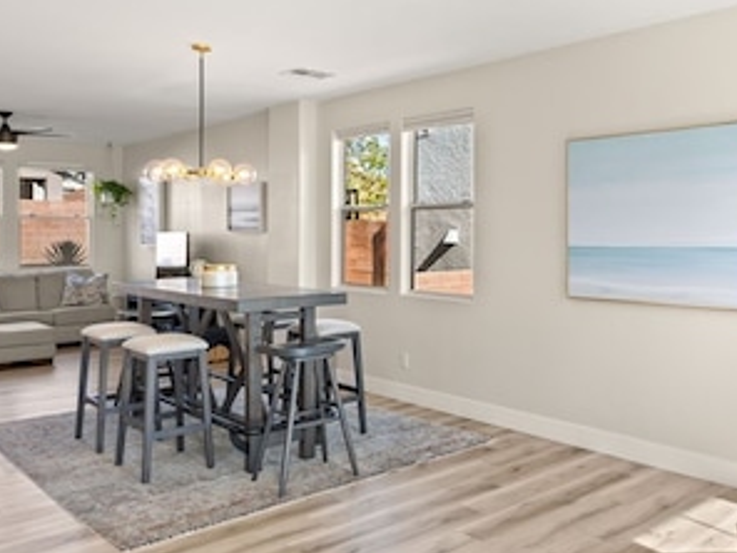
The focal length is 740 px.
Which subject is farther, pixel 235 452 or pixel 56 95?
pixel 56 95

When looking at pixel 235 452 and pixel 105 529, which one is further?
pixel 235 452

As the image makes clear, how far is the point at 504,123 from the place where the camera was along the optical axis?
4978mm

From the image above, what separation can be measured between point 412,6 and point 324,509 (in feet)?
8.65

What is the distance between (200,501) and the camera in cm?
398

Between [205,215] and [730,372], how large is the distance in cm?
655

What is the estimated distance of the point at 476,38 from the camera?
14.8 feet

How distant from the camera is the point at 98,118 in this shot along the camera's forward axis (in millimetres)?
8360

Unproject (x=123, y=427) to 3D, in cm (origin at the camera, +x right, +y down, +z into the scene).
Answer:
(-135, 86, 475)

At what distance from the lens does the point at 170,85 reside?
6.41 meters

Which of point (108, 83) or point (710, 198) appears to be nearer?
point (710, 198)

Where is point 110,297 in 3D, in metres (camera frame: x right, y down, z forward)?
(-3.02, 0.23, 10.02)

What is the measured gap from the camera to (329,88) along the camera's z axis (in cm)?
631

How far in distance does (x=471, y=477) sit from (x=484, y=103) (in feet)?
8.43

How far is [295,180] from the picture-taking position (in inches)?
276

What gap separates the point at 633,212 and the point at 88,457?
3.53m

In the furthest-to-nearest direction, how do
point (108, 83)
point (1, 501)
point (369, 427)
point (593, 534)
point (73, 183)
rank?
point (73, 183)
point (108, 83)
point (369, 427)
point (1, 501)
point (593, 534)

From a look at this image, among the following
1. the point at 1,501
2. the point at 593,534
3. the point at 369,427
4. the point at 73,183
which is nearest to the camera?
the point at 593,534

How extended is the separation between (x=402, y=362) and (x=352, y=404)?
1.69ft

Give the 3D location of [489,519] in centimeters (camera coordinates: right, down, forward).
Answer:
(59, 114, 350)

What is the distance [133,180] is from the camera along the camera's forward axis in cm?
1072

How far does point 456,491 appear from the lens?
12.7 feet

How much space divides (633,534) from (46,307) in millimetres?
8186
